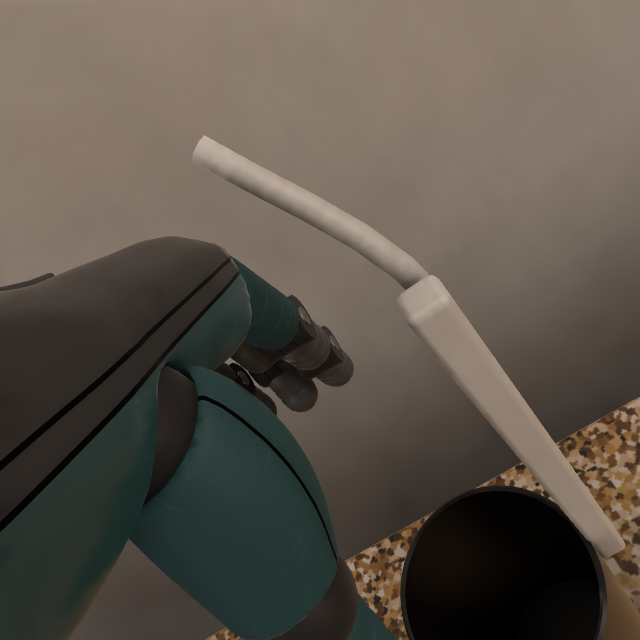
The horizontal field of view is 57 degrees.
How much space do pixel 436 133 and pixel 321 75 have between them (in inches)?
4.37

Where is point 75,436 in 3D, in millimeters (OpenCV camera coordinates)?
(-27, 13, 67)

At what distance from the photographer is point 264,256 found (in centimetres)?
52.7

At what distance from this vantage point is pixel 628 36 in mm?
472

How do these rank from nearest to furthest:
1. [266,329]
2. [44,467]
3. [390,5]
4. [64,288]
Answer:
[44,467], [64,288], [266,329], [390,5]

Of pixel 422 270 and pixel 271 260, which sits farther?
pixel 271 260

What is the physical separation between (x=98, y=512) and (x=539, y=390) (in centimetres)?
75.0

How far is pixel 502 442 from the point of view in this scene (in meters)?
0.808

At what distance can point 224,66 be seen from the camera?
1.369ft

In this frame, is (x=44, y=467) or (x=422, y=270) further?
(x=422, y=270)

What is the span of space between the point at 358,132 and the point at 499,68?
0.120m

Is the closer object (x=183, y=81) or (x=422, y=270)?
(x=422, y=270)

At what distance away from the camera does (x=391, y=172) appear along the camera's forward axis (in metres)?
0.502

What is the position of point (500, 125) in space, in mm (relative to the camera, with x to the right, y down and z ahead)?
(151, -163, 497)

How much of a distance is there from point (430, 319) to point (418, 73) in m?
0.388

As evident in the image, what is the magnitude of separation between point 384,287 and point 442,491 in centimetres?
40.6

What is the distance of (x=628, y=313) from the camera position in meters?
0.693

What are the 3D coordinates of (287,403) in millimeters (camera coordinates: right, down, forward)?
(-12, 31, 220)

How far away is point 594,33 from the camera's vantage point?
46.4 centimetres

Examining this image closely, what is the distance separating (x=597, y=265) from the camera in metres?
0.630

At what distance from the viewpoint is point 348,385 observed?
2.172ft

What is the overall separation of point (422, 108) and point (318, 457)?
0.437 metres

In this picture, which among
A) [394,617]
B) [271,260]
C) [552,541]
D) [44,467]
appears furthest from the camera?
[271,260]
